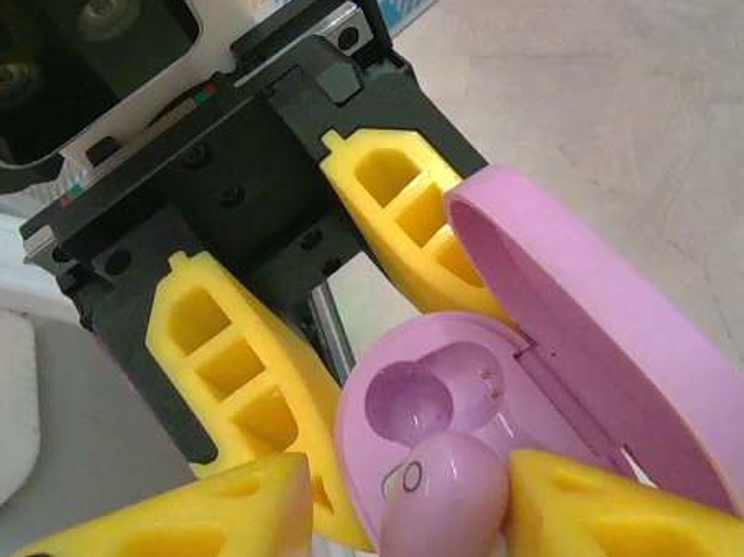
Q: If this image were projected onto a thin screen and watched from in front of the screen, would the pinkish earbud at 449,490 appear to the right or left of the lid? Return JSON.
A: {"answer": "left"}
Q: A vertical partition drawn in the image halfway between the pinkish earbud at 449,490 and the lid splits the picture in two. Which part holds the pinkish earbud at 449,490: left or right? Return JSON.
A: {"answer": "left"}
